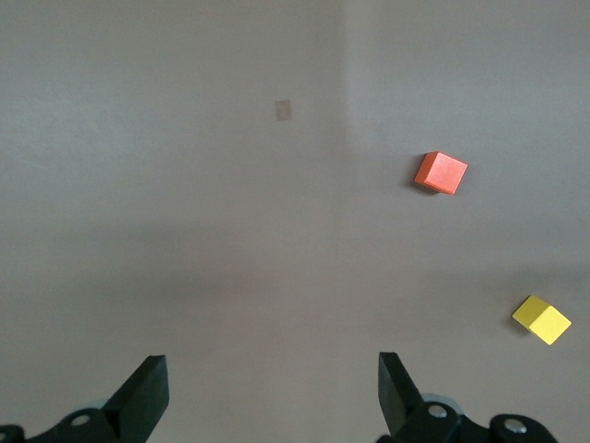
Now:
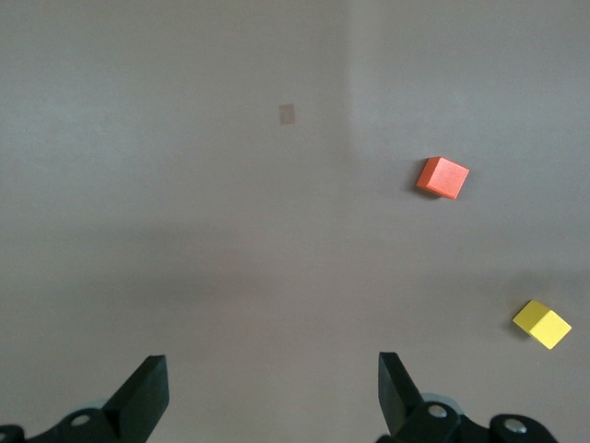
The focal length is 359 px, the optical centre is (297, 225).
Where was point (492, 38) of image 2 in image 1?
[490, 31]
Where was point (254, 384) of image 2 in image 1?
[253, 382]
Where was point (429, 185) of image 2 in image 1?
[427, 180]
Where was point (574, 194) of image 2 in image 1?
[574, 188]
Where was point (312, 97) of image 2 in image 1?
[308, 92]
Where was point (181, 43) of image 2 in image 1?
[175, 39]
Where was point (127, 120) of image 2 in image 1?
[122, 117]
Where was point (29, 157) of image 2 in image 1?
[24, 155]
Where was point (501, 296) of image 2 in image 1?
[501, 292]
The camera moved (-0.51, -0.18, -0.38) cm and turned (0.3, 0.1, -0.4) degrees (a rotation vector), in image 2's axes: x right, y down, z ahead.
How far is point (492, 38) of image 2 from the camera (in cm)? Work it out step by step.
Match in image 1: (490, 31)
Lens distortion: small
Without the rotation = (490, 31) rotated by (-0.3, -0.1, 0.4) degrees = (490, 35)
Disparity in y = 35 - 38 = -3 px, too small to triangulate
Estimated depth ≈ 53.7 cm
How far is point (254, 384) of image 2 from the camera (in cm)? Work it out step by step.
Match in image 1: (253, 382)
Lens distortion: small
Without the rotation = (253, 382) rotated by (-0.3, -0.1, 0.4) degrees = (251, 384)
Disparity in x = 251 - 254 = -3 px, too small to triangulate
Estimated depth ≈ 62.2 cm
